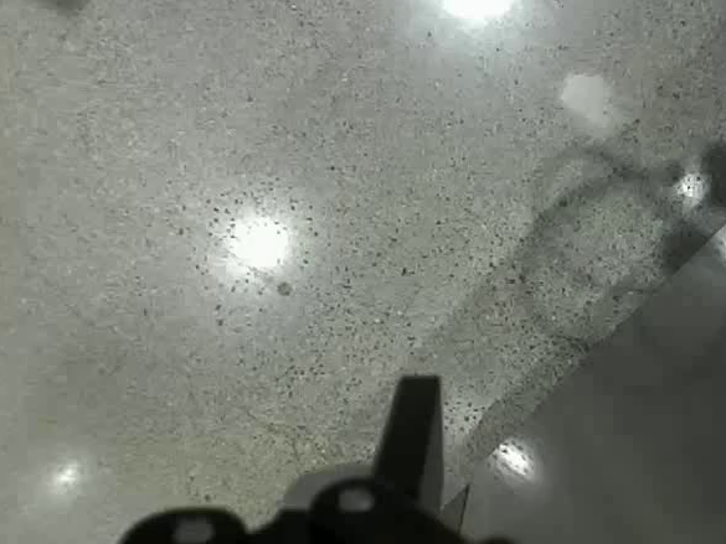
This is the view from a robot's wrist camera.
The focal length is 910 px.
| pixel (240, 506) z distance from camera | 1.38 m. |
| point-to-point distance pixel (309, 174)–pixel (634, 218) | 0.43 m. |
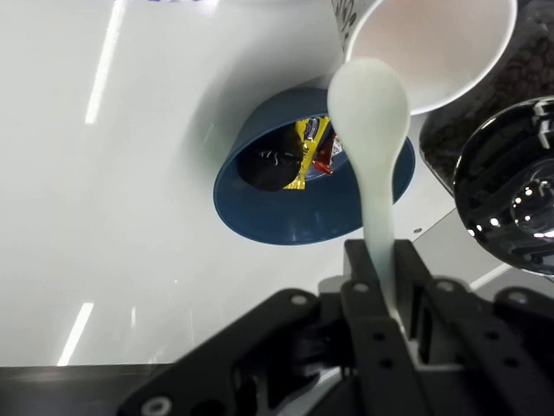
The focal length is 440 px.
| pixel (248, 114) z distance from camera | 0.40 m. |
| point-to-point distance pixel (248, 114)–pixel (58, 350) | 0.58 m. |
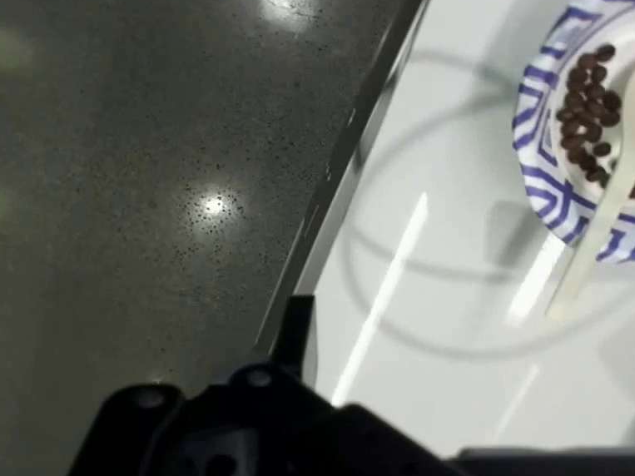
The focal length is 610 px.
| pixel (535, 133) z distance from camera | 0.29 m. |
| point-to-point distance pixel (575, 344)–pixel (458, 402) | 0.08 m. |
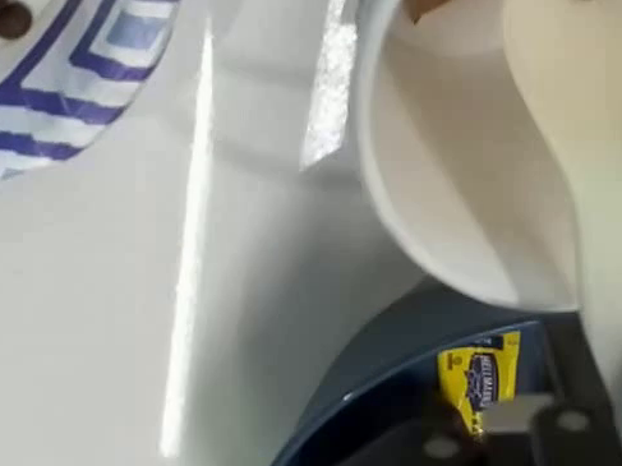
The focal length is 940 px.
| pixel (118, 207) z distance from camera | 0.30 m. |
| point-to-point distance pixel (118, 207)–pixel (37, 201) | 0.02 m. |
